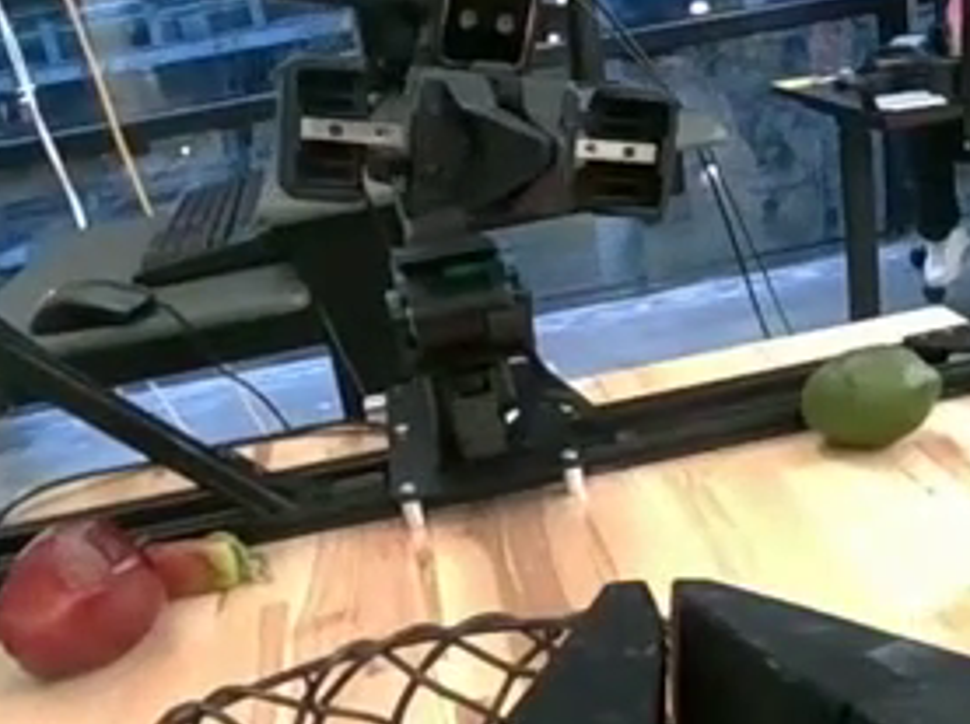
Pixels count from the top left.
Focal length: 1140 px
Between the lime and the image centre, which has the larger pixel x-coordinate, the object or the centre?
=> the object
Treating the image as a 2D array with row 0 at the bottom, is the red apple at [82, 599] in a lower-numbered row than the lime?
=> yes
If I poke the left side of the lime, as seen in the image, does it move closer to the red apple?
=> no
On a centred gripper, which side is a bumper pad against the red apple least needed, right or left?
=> right
